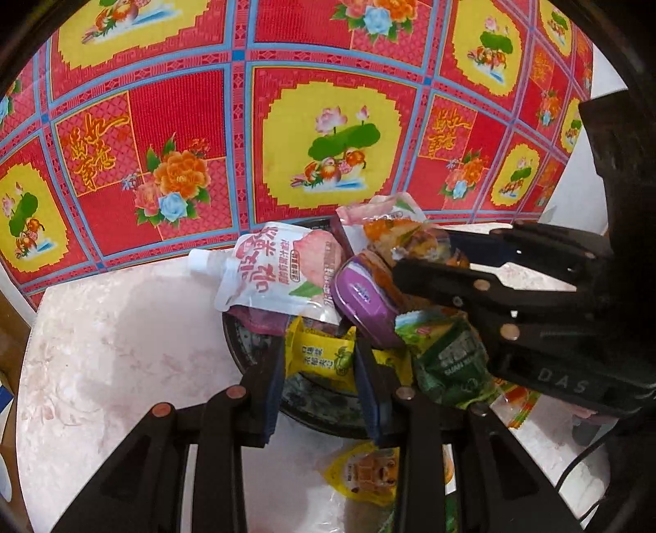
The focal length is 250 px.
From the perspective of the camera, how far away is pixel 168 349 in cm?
13.4

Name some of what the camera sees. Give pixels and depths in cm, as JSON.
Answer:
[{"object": "dark round plate", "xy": [328, 410], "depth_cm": 11.3}, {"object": "pale pink marbled stone worktop", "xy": [122, 348], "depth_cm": 12.7}, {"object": "small yellow snack packet", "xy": [365, 472], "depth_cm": 9.2}]

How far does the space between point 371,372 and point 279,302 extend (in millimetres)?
60

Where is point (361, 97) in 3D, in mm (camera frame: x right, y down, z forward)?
(32, -133, 147)

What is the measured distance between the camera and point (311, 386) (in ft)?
0.411

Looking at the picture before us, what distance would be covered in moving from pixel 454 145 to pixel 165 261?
0.292m

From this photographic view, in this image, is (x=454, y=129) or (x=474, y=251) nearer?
(x=474, y=251)

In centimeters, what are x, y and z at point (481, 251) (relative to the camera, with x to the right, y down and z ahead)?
(9.4, -1.6, 12.0)

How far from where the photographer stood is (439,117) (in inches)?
6.76

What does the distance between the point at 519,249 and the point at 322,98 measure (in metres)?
0.160

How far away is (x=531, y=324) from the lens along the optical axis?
63 millimetres

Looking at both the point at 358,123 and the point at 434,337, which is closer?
the point at 434,337

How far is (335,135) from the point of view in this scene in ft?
0.548

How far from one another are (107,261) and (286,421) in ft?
0.667

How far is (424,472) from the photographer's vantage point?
0.042m

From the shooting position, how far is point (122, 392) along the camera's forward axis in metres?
0.108

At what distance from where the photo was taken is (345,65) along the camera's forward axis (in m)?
0.125

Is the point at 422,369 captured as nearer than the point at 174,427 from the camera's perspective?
No
